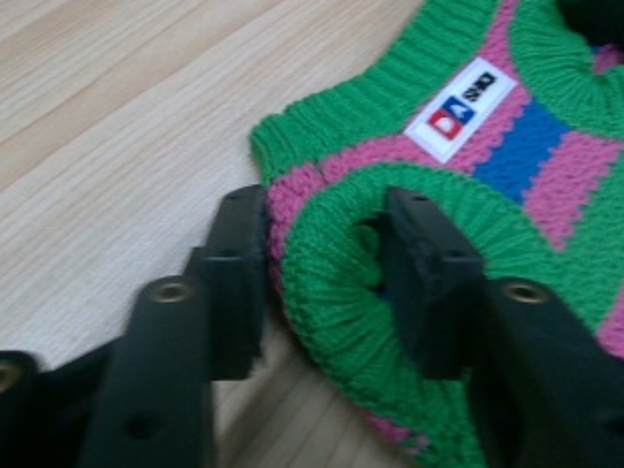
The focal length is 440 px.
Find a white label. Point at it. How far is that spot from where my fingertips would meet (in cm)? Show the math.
Where the fingertips would meet: at (329, 260), depth ≈ 11.4 cm
White label: at (450, 118), depth ≈ 11.5 cm
Forward = object depth − fingertip depth = 11.5 − 11.4 = 0.1 cm
Right of the fingertips ≈ 3.2 cm
Down from the fingertips ≈ -3.7 cm
Total distance = √(forward² + right² + down²) = √(0.1² + 3.2² + (-3.7)²) = 4.9 cm
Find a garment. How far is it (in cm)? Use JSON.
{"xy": [576, 187], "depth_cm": 10.9}
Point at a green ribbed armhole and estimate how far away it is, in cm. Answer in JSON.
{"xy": [359, 112], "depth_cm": 11.4}
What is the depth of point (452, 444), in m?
0.079
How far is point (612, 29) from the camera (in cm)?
12.3
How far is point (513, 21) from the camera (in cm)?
13.0
